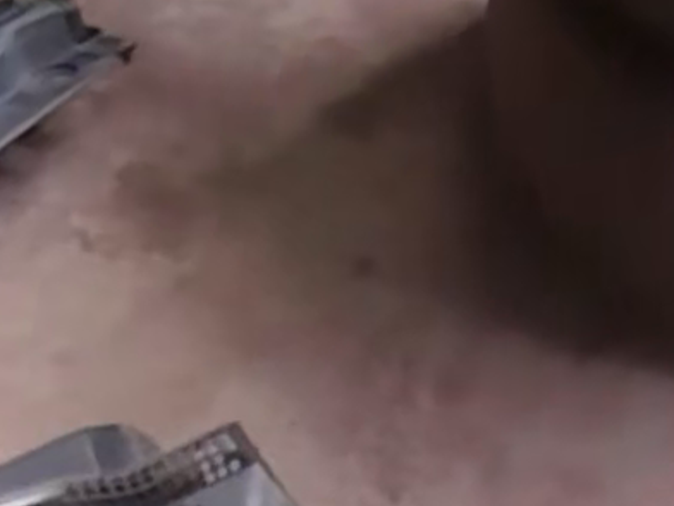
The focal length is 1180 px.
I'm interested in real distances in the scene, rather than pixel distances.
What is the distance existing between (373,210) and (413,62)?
13.8 cm

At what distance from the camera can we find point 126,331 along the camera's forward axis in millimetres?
843

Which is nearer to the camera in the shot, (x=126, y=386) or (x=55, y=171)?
(x=126, y=386)

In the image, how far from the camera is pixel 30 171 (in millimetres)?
954

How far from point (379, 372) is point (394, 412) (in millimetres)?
38

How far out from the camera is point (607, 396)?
838 millimetres

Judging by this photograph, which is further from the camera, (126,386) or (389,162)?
(389,162)

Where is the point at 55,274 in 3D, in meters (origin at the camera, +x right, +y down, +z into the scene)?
(-0.211, 0.016, 0.883)

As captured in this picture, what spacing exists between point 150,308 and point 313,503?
198mm

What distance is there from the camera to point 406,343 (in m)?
0.870

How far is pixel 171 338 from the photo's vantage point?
851 mm

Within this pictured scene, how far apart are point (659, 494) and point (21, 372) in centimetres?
43.9

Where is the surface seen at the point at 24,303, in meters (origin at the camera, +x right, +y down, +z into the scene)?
(-0.228, 0.037, 0.857)

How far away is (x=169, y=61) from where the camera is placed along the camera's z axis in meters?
1.042

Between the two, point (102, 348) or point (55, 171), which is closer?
point (102, 348)

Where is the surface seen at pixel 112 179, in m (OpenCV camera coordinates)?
(-0.185, -0.060, 0.968)

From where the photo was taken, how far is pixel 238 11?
110.5cm

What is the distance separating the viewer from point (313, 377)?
2.752 feet

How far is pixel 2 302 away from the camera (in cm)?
85.8

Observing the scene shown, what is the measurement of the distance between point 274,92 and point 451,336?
0.298 m

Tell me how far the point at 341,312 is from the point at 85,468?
9.84 inches
